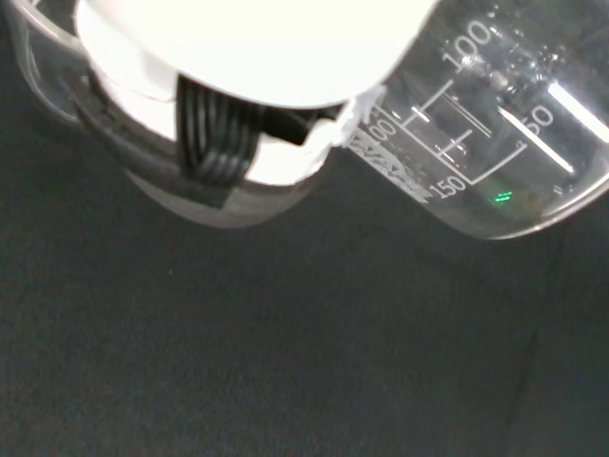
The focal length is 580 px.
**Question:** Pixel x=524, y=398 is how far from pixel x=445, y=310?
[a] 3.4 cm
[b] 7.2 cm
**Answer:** b

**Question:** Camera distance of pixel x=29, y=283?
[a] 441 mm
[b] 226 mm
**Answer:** b

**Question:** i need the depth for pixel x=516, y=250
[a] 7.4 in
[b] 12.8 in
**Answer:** b

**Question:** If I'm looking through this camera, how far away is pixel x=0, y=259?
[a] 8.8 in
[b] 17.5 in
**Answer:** a

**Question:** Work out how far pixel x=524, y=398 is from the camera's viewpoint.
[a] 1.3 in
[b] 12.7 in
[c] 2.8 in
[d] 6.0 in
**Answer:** b

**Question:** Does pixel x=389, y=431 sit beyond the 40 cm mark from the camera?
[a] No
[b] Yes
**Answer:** a

